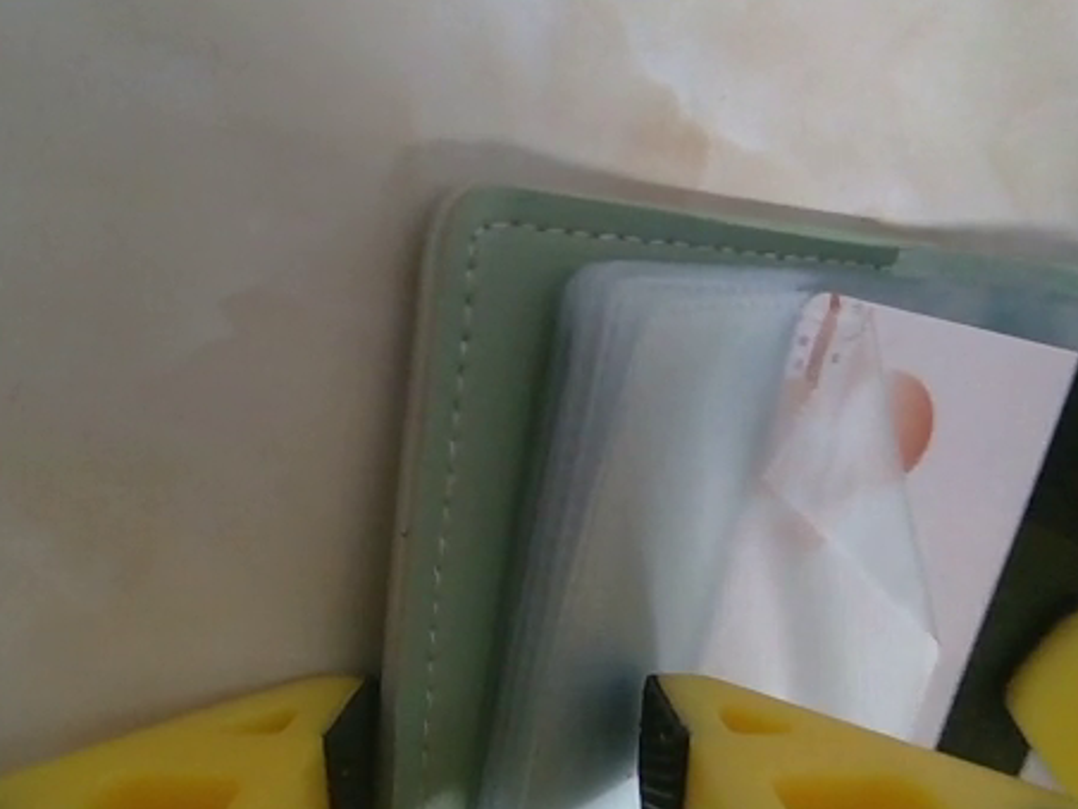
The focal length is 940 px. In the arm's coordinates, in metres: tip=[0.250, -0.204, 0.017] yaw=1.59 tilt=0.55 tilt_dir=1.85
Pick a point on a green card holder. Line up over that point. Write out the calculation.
Green card holder: at (473, 507)
Where the gripper would land: (509, 715)
Gap right in the image ≈ -0.003 m
Gap up in the image ≈ 0.023 m
Image right, in the arm's axes = (cos(yaw), sin(yaw)) = (cos(1.59), sin(1.59)) = (-0.019, 1.000)
Image up, in the arm's axes = (-sin(yaw), cos(yaw)) = (-1.000, -0.019)
Move = gap right × image right + gap up × image up = -0.003 × (-0.019, 1.000) + 0.023 × (-1.000, -0.019) = (-0.023, -0.003) m
Target = tip + move = (0.250, -0.204) + (-0.023, -0.003) = (0.227, -0.207) m
Distance to move = √((-0.023)² + (-0.003)²) = 0.023 m
Lined up already (within 0.02 m)? 0.023 ≥ 0.02, so no
